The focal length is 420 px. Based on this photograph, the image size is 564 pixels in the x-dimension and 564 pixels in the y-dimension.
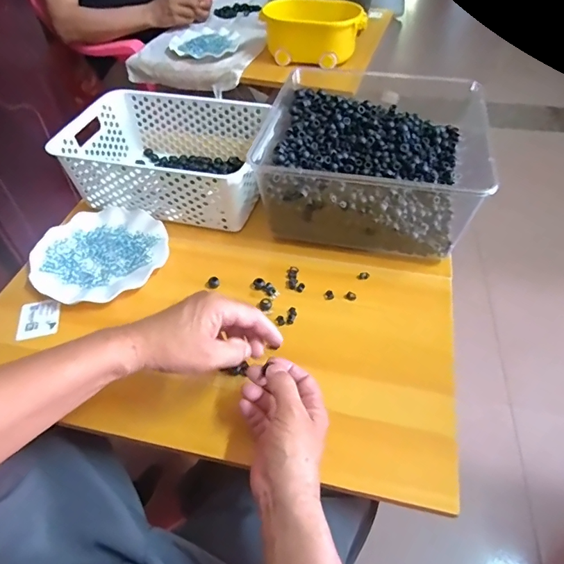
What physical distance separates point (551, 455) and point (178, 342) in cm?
105.0

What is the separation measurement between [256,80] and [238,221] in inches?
22.11

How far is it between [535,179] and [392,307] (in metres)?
1.278

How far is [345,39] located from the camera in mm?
995

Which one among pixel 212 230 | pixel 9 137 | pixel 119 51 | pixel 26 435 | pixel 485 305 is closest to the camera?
pixel 26 435

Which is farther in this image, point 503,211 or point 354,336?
point 503,211

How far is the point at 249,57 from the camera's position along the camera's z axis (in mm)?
1076

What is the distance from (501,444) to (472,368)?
0.543ft

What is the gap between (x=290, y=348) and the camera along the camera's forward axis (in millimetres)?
520

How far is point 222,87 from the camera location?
101.7 centimetres

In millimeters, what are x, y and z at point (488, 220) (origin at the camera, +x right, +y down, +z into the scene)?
(707, -210, 1453)

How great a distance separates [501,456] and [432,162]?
61.1 cm

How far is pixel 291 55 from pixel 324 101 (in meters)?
0.420

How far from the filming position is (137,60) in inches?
42.54

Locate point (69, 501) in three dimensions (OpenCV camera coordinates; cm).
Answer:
(-23.3, 24.1, 46.6)

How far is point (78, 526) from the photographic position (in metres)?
0.450

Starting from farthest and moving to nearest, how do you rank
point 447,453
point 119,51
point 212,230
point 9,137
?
point 119,51 > point 9,137 > point 212,230 > point 447,453

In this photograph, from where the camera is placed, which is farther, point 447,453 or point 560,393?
point 560,393

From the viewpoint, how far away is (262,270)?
1.951ft

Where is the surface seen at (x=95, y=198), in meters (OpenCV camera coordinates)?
(-0.291, -0.131, 0.663)

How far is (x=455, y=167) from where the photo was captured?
25.52 inches

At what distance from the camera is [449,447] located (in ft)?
1.399

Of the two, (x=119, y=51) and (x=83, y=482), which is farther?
(x=119, y=51)
